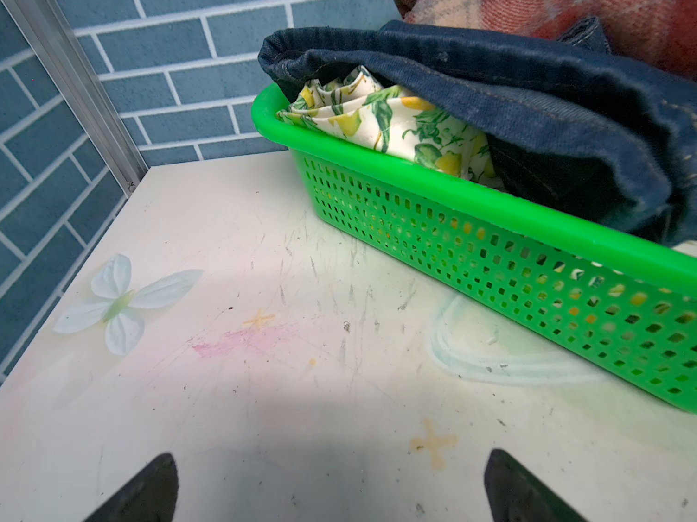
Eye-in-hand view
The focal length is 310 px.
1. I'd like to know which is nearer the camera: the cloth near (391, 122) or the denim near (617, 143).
Pretty sure it's the denim.
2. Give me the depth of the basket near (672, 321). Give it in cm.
Roughly 12.9 cm from the viewpoint.
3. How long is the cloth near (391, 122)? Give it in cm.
11.1 cm, roughly.
